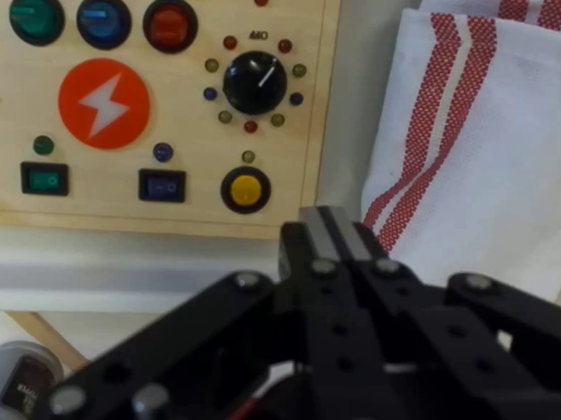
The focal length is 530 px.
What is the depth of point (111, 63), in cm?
22.3
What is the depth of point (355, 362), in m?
0.09
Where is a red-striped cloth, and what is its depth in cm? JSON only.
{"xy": [515, 120], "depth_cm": 20.2}
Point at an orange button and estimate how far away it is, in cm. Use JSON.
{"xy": [102, 91], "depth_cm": 22.7}
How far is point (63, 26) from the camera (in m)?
0.22
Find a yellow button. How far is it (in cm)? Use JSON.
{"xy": [246, 185], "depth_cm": 23.8}
